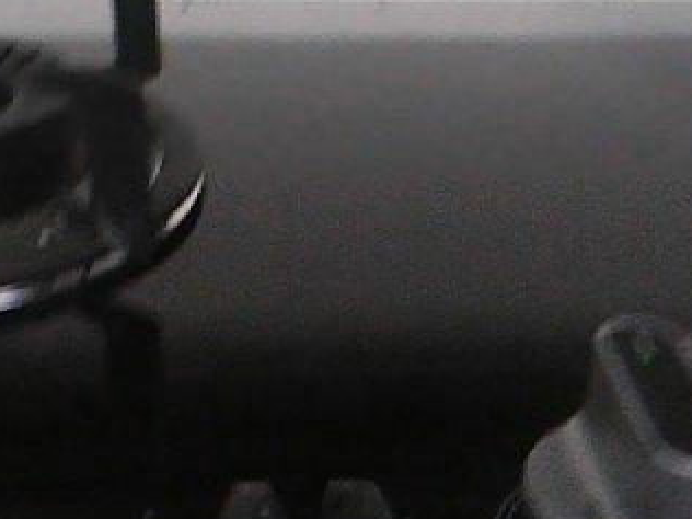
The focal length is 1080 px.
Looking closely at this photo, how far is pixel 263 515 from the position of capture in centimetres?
12.1

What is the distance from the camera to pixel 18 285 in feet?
0.933

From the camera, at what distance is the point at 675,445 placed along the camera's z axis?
0.580ft

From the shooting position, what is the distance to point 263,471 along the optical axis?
22.9 centimetres

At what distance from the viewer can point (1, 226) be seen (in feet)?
1.011

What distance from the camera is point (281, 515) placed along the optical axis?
0.125 meters
